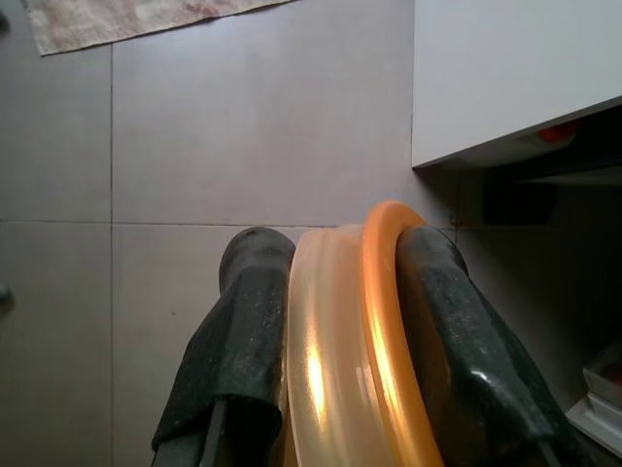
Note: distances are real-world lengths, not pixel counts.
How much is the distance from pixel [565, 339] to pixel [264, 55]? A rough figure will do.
Straight line: 80 centimeters.
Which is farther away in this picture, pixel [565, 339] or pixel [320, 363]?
That would be pixel [565, 339].
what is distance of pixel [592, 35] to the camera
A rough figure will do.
Around 31 centimeters.
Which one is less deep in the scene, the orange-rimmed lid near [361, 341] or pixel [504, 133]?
The orange-rimmed lid near [361, 341] is closest.
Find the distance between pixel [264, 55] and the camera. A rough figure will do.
64 centimeters or so.
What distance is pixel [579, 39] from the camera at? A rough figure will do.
Close to 32 centimeters.
